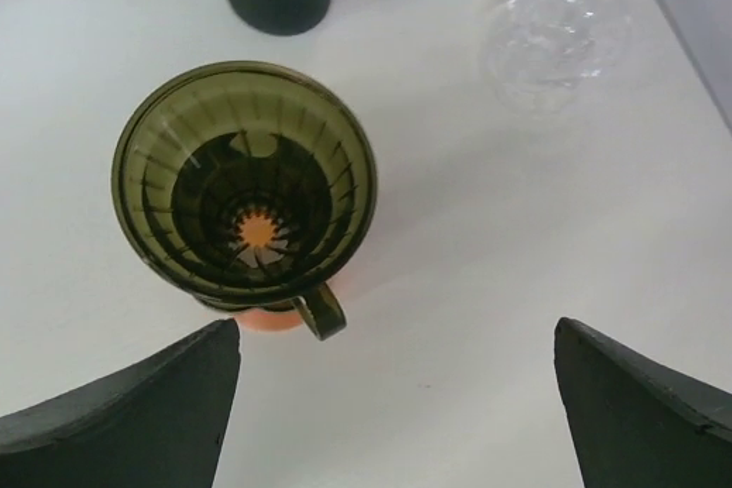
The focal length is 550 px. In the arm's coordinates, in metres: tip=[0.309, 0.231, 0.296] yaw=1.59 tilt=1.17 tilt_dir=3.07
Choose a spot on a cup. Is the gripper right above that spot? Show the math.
Cup: pixel (244, 178)
Going straight down, the gripper lands at: (322, 386)
Offset right in the picture ≈ -0.053 m
Offset up in the picture ≈ 0.095 m
Picture right, in the arm's axes = (cos(yaw), sin(yaw)) = (cos(1.59), sin(1.59)) = (-0.019, 1.000)
Picture up, in the arm's axes = (-sin(yaw), cos(yaw)) = (-1.000, -0.019)
Move = offset right * picture right + offset up * picture up = -0.053 * (-0.019, 1.000) + 0.095 * (-1.000, -0.019) = (-0.094, -0.055) m
Target = tip + move = (0.309, 0.231) + (-0.094, -0.055) = (0.215, 0.176) m
Length of the move = sqrt((-0.094)^2 + (-0.055)^2) = 0.109 m
Lined up (within 0.02 m)? 0.109 >= 0.02, so no
